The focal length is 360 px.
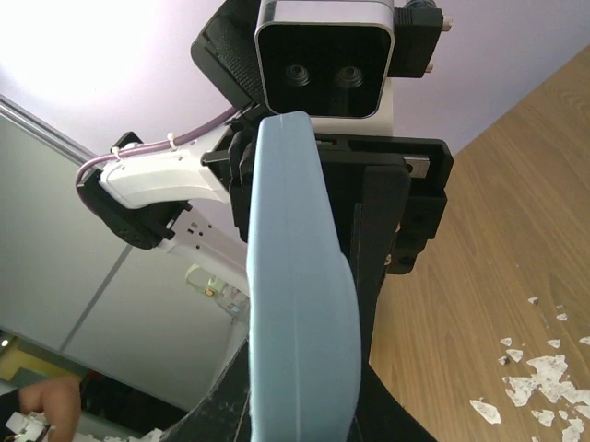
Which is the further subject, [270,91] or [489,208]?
[489,208]

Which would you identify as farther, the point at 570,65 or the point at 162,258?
the point at 162,258

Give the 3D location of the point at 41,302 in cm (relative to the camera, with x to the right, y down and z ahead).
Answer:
(-84.7, 26.7, 118.7)

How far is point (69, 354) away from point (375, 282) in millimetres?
1590

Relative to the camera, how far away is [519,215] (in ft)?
1.51

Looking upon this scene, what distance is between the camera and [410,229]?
0.601ft

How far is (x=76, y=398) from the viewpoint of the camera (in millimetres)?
1001

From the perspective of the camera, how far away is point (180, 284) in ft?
3.57

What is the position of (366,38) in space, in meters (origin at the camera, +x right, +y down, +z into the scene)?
(0.021, -0.054, 0.106)

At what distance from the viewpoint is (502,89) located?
62.9 cm

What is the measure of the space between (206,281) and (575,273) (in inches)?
30.50

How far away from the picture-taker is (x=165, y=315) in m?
1.18

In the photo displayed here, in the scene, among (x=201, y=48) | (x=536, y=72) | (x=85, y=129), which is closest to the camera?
(x=201, y=48)

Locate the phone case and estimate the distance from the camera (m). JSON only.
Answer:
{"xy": [300, 305], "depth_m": 0.053}

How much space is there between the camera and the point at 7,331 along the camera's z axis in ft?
4.24

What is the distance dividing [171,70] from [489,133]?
1.908 feet

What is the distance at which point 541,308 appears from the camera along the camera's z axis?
36.8cm

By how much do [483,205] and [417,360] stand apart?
0.794 ft
